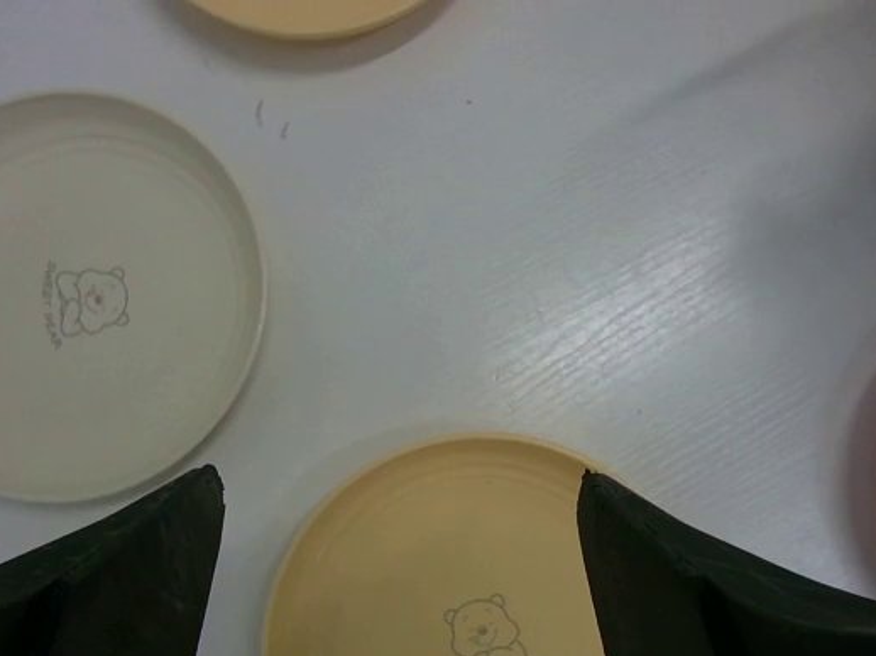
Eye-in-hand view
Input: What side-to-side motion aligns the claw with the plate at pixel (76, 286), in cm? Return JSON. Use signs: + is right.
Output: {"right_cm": -17.1}
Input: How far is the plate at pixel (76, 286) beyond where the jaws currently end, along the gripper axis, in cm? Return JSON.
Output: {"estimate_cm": 17.8}
